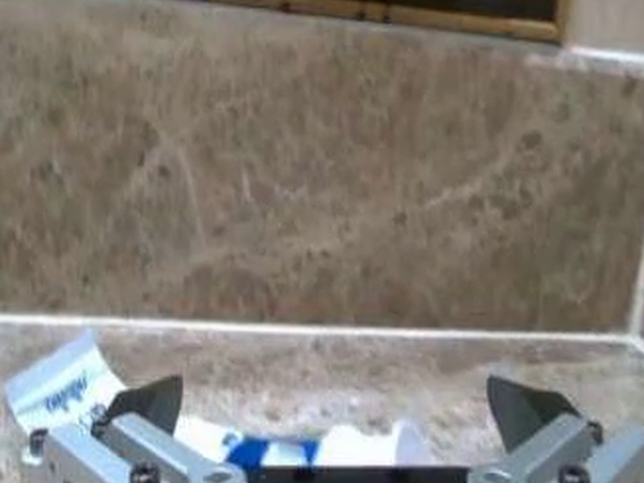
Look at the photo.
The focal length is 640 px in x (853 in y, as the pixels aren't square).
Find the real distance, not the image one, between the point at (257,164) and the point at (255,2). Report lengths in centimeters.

about 5.9 cm

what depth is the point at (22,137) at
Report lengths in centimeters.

about 29.5 cm

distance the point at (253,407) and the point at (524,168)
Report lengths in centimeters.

about 17.4 cm

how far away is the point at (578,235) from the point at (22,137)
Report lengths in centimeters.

about 29.3 cm

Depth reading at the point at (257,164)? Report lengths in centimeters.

about 31.9 cm

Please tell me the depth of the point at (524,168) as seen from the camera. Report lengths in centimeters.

about 34.7 cm

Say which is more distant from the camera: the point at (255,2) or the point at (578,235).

the point at (578,235)

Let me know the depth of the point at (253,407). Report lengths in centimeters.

about 28.6 cm

